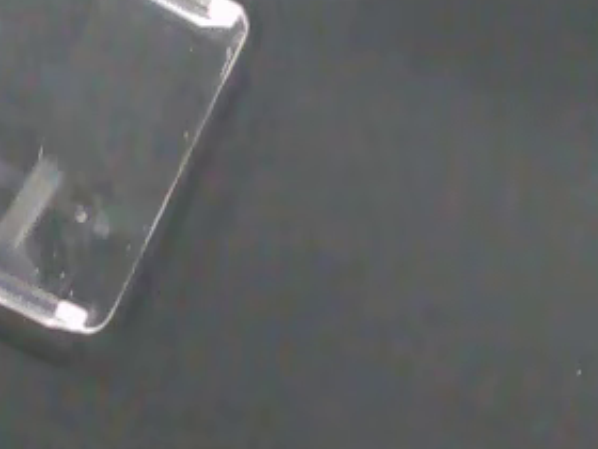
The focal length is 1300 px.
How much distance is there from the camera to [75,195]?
0.32 m

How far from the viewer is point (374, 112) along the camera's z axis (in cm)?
35.3

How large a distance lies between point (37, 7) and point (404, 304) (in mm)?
121

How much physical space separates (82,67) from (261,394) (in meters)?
0.09

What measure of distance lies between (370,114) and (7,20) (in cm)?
9.8

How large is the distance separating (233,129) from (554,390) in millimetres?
109

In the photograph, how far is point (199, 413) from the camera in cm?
31.7

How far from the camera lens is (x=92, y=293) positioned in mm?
317

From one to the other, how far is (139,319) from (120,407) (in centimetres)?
2.2

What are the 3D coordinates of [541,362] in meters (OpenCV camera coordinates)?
(0.065, 0.037, 0.348)

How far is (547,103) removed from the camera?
0.37 m

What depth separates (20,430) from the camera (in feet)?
1.00

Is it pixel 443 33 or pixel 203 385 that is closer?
pixel 203 385

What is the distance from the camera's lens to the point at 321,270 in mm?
336

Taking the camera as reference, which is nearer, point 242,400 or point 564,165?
point 242,400

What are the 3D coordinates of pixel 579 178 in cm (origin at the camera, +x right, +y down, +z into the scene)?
(7.9, -1.3, 36.7)

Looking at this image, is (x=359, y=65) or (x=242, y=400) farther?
(x=359, y=65)

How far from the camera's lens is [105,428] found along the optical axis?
30.9 centimetres

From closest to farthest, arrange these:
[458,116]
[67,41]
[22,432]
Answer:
1. [22,432]
2. [67,41]
3. [458,116]

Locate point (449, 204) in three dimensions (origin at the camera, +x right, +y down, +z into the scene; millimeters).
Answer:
(41, -6, 353)

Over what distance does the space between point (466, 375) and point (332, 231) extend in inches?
2.02

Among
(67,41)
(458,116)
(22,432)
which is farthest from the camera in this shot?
(458,116)

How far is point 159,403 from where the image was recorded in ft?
1.03
